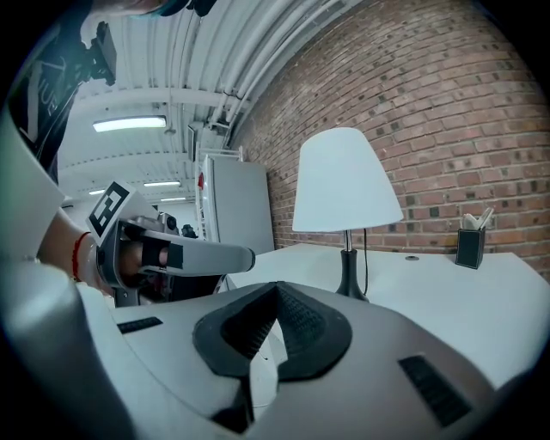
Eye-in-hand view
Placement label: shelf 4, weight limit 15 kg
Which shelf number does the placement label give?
Shelf 4
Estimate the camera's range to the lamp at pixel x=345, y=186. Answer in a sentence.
The lamp at pixel x=345, y=186 sits 168 mm from the camera.
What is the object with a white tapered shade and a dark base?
It is a table lamp.
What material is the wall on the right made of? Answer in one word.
Brick
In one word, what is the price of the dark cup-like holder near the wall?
Unknown
